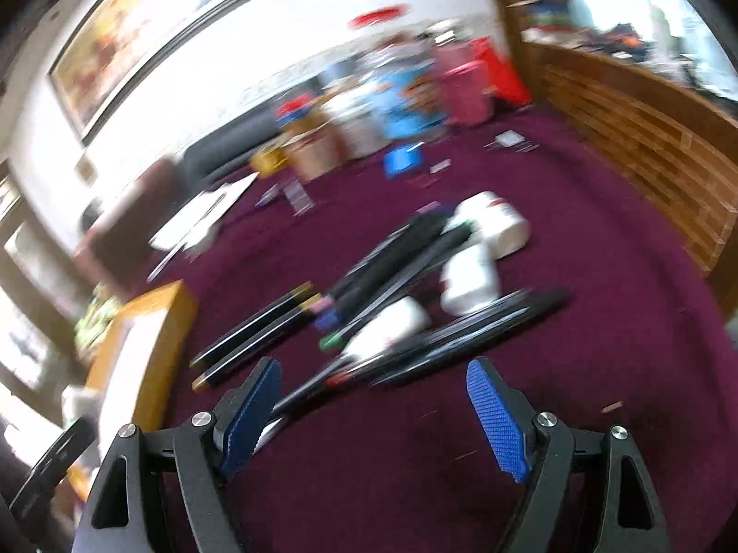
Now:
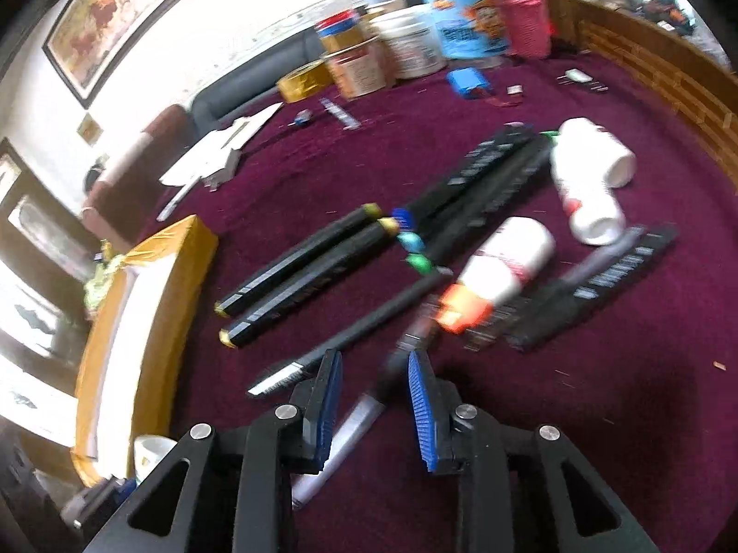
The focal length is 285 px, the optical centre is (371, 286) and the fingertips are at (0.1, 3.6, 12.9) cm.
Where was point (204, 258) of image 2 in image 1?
[186, 320]
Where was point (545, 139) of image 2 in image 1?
[437, 222]
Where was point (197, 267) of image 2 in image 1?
[180, 327]
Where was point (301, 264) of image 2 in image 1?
[253, 330]
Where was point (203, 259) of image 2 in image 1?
[184, 321]
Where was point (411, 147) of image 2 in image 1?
[344, 232]
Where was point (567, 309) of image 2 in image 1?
[417, 367]
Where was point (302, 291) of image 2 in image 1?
[251, 351]
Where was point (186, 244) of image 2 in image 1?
[172, 305]
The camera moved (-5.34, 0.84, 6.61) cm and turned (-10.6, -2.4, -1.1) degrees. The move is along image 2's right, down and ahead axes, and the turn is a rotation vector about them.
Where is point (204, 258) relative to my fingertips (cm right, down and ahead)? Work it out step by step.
Same point in image 1: (186, 320)
Lens distortion: too large to triangulate
Depth by eye ≈ 24.8 cm
Right of the camera ≈ -16.6 cm
Down from the camera ≈ -2.8 cm
From the fingertips = (right, down, depth) - fingertips = (-16.6, -2.8, 24.8) - (0.1, 3.6, 12.9) = (-16.7, -6.4, 11.9) cm
Between the fingers? no
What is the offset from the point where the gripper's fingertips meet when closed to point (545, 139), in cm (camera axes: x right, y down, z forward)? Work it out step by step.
Same point in image 1: (437, 222)
Lens distortion: too large to triangulate
Depth by eye ≈ 16.8 cm
Right of the camera ≈ 13.4 cm
Down from the camera ≈ -11.4 cm
From the fingertips = (right, down, depth) - fingertips = (13.4, -11.4, 16.8) - (0.1, 3.6, 12.9) = (13.3, -15.0, 3.9) cm
Between the fingers? no
